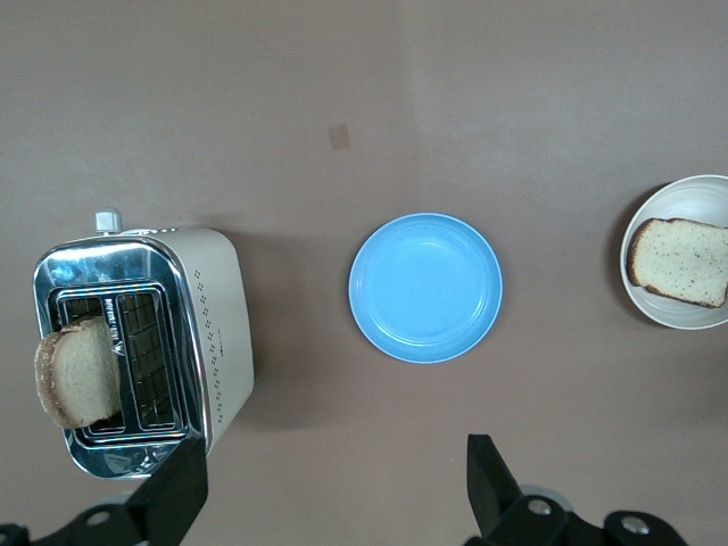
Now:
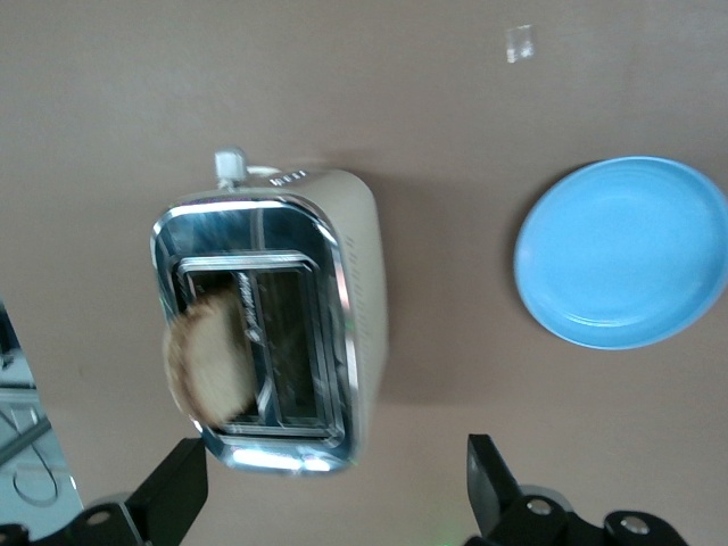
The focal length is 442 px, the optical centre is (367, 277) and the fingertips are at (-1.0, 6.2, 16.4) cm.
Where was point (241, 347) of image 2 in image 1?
[108, 362]
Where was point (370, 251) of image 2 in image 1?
[232, 291]
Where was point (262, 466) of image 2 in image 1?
[124, 471]
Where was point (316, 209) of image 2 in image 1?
[167, 248]
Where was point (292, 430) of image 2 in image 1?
[151, 434]
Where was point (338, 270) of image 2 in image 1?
[184, 292]
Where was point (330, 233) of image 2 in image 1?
[177, 265]
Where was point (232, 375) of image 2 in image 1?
[98, 386]
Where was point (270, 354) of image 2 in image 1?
[132, 365]
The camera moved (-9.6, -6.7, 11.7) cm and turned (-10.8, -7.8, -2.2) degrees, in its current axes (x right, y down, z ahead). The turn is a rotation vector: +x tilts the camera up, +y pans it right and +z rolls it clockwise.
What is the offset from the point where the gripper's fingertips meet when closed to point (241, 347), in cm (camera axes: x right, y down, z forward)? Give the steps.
Same point in image 1: (108, 362)
Lens distortion: small
With the camera's turn undone = (108, 362) rotated by (10.8, 7.8, 2.2) degrees = (185, 267)
Disparity in y = 267 − 347 = -80 px
Pixels from centre = 267 − 277 = -10 px
Depth = (focal length × move down − pixels from centre × move ahead) ÷ disparity = (442 × (-6.7) − (-10) × 11.7) ÷ (-80) = (-2961.4 − (-117)) ÷ (-80) = -2844.4 ÷ (-80) = 35.6 cm
Right of the camera = (x − centre x) × depth ÷ focal length = (241 − 367) × 35.6 ÷ 442 = -10.1 cm
Down from the camera = (y − centre y) × depth ÷ focal length = (347 − 277) × 35.6 ÷ 442 = 5.6 cm
Offset = (right, down, depth) − fingertips = (-10.1, 5.6, 35.6) − (-1.0, 6.2, 16.4) = (-9.1, -0.6, 19.2) cm
Is that point where the fingertips would close? no
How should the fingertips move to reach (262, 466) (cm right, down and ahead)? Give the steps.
Same point in image 1: (124, 471)
Lens distortion: small
With the camera's turn undone = (124, 471) rotated by (10.8, 7.8, 2.2) degrees = (204, 363)
Disparity in y = 363 − 466 = -103 px
Pixels from centre = 363 − 277 = 86 px
Depth = (focal length × move down − pixels from centre × move ahead) ÷ disparity = (442 × (-6.7) − 86 × 11.7) ÷ (-103) = (-2961.4 − 1006.2) ÷ (-103) = -3967.6 ÷ (-103) = 38.5 cm
Right of the camera ≈ -9.3 cm
Down from the camera ≈ 16.6 cm
Offset = (right, down, depth) − fingertips = (-9.3, 16.6, 38.5) − (-1.0, 6.2, 16.4) = (-8.3, 10.4, 22.1) cm
Is that point where the fingertips would close? no
